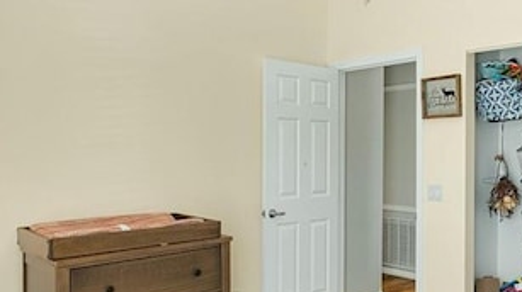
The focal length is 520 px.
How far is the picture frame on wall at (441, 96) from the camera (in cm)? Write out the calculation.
Opposite edges: (441, 76), (441, 118)
Physical span ≈ 30.1 cm
Span in pixels = 118 − 76 = 42 px
Distance = focal length × physical span ÷ span in pixels = 520 × 30.1 ÷ 42 = 372.7 cm
